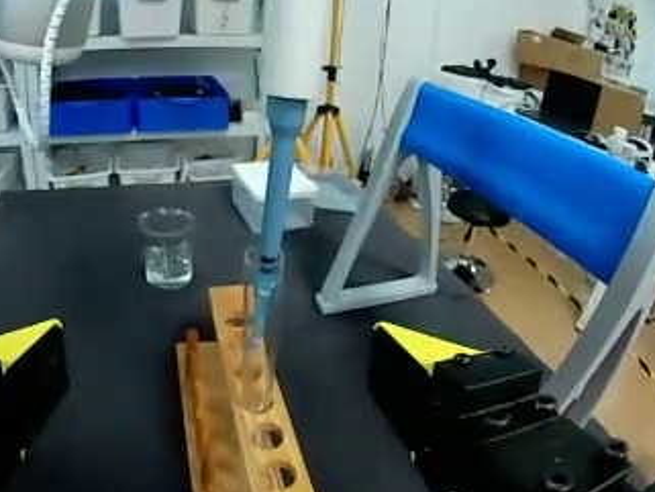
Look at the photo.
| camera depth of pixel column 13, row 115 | 1.57 metres |
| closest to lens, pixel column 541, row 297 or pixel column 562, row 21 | pixel column 541, row 297 |
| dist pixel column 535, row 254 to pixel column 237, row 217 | 2.16 metres |
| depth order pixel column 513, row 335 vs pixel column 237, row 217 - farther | pixel column 237, row 217 |
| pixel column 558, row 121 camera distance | 1.87 metres |
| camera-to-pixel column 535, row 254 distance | 2.34 metres |
